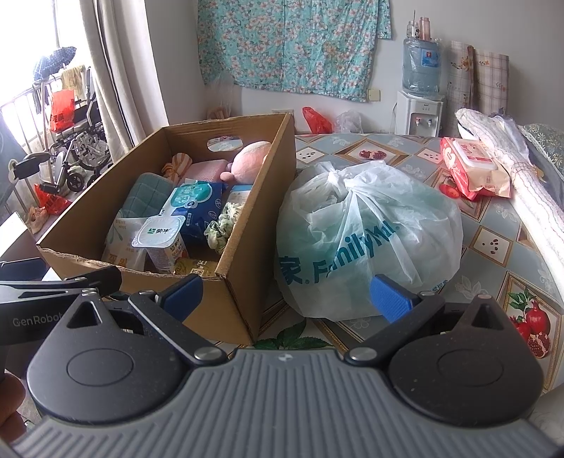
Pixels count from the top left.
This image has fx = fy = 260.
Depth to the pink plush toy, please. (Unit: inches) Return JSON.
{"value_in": 16.8}
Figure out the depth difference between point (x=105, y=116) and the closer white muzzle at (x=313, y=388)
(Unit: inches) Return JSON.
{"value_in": null}
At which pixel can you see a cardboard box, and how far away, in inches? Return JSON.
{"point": [232, 302], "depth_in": 7.6}
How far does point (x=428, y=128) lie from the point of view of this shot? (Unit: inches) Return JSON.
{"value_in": 59.6}
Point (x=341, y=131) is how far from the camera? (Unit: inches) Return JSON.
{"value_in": 67.5}
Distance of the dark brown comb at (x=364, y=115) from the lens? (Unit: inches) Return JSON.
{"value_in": null}
